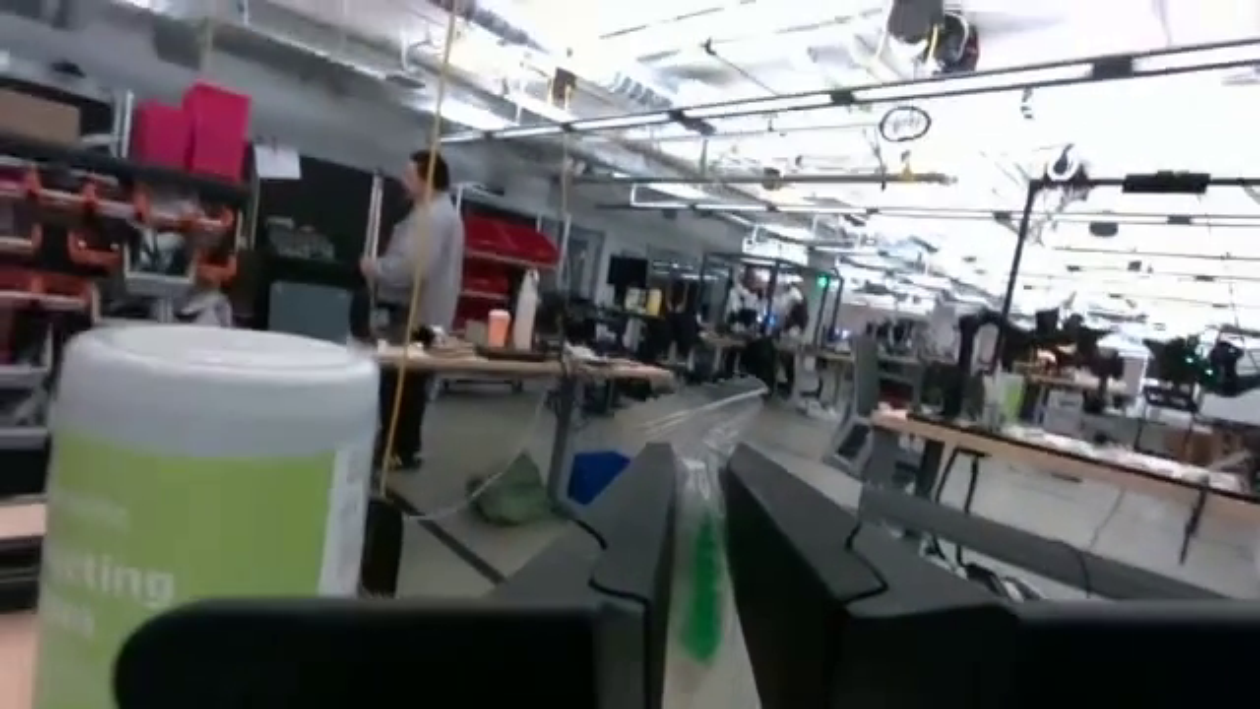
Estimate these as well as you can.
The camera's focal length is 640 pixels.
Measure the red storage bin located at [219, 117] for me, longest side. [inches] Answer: About 9.6 inches
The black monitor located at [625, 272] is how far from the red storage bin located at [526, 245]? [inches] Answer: About 37.9 inches
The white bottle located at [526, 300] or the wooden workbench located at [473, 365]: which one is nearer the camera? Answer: The wooden workbench
